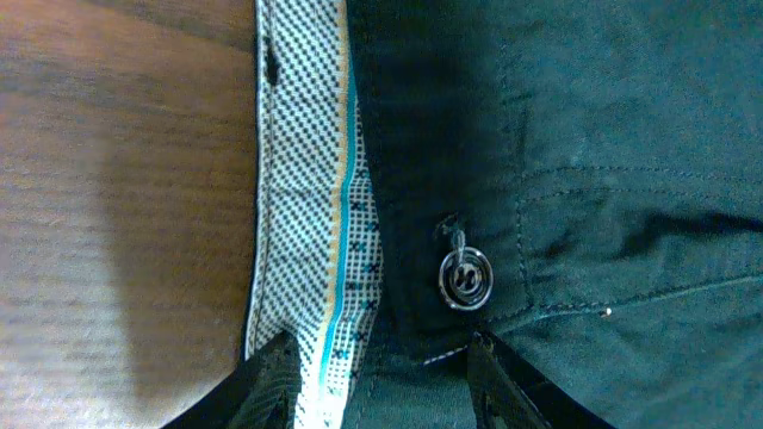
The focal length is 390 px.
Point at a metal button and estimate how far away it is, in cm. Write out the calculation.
Position in the image: (465, 267)
Endpoints: (450, 307), (481, 252)
Apparent span = √((481 − 450)² + (307 − 252)²) = 63 px
Real span ≈ 1.7 cm
Depth = focal length × real span / apparent span = 390 × 1.7 / 63 = 10.5 cm
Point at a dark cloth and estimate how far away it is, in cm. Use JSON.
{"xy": [563, 113], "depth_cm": 11.3}
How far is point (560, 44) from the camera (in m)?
0.109
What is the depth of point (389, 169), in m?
0.097
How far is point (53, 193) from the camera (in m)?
0.078
